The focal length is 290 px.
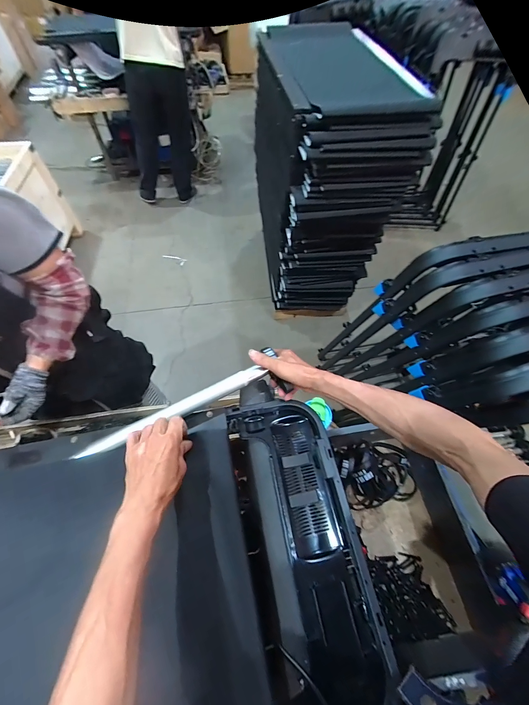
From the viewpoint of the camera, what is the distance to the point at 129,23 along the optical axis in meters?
1.551

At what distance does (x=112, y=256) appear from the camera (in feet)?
6.424

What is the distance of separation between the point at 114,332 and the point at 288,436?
0.746 metres

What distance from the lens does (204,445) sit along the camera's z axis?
0.512 m

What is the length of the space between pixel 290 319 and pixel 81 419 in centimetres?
118.2

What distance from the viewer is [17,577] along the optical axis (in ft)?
1.612

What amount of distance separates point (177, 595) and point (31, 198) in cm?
229.1

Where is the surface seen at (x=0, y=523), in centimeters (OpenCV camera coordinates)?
(-45.8, 29.6, 49.5)

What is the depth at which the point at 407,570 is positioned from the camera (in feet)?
2.342

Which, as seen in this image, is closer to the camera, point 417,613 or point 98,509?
point 98,509

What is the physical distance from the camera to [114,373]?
96.1 centimetres

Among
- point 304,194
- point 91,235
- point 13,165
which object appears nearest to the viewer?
point 304,194

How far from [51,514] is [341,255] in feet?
4.543

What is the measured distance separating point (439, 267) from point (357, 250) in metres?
0.770

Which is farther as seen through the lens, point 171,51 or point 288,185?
point 171,51

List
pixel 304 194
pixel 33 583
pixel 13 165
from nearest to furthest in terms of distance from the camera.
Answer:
pixel 33 583 → pixel 304 194 → pixel 13 165

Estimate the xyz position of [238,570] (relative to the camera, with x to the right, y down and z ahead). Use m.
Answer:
(-0.039, 0.331, 0.434)

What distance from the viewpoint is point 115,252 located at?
6.442 ft

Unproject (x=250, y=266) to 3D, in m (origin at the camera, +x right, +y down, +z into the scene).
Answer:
(-0.100, -0.597, 1.992)

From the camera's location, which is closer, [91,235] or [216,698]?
[216,698]

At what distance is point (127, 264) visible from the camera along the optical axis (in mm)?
1952

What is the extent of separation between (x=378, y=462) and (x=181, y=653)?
0.604m

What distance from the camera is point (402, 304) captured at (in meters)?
0.738
